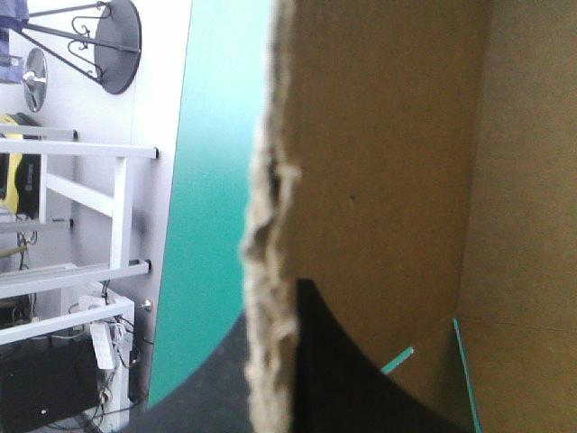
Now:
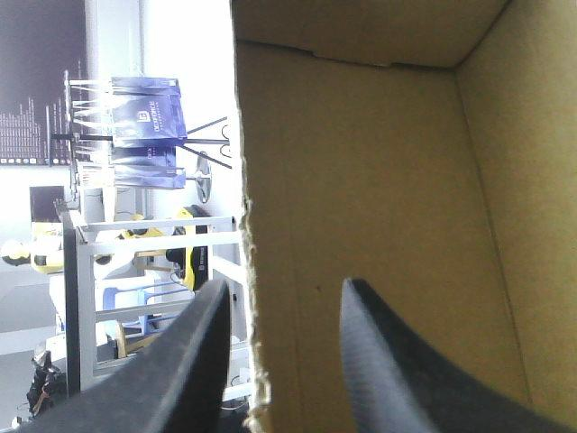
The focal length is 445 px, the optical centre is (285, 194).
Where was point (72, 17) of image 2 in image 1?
out of view
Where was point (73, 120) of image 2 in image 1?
out of view
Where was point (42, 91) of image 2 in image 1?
out of view
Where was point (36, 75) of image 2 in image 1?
out of view
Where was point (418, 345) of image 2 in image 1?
on the gripper
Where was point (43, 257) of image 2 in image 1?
out of view
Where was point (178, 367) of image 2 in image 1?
on the gripper
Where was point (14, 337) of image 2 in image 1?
out of view
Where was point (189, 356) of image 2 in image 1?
on the gripper
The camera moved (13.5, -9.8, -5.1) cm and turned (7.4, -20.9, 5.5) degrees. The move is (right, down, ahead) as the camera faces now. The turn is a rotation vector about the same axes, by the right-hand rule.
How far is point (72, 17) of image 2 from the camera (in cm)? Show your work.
Match in image 1: out of view, so can't triangulate
Depth ≈ 417.7 cm
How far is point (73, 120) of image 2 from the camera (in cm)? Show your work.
Match in image 1: out of view, so can't triangulate
Depth ≈ 214.9 cm
